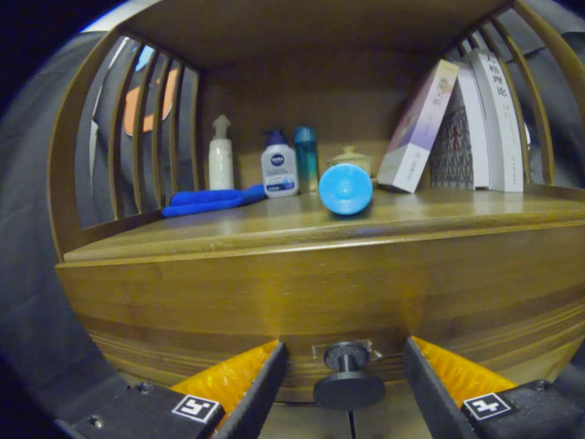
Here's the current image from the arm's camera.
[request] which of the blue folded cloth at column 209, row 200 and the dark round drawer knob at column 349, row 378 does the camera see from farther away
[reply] Farther: the blue folded cloth
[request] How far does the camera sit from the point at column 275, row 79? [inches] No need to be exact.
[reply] 17 inches from the camera.
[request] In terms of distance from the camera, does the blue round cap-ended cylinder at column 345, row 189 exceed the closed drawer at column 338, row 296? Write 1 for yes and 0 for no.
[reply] 1
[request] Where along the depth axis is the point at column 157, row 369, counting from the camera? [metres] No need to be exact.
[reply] The point at column 157, row 369 sits about 0.16 metres away.
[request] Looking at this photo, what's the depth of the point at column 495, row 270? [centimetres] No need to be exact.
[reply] 10 centimetres.
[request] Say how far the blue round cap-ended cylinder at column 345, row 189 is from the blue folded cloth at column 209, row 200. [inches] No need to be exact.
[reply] The distance is about 10 inches.
